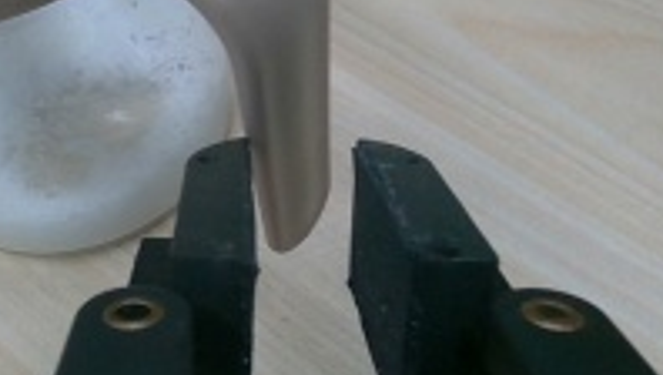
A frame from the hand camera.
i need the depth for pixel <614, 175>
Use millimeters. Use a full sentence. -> From the viewpoint of this photo, pixel <614, 175> is 176 millimeters away.
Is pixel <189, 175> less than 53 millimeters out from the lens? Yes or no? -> no
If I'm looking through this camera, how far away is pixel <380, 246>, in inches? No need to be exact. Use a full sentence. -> In this image, the depth of pixel <380, 246> is roughly 4 inches.
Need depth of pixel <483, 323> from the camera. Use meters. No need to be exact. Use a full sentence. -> The camera is separated from pixel <483, 323> by 0.08 meters.
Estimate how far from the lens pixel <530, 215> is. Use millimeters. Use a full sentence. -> Seen from the camera, pixel <530, 215> lies at a depth of 170 millimeters.
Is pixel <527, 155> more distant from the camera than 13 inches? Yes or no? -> no
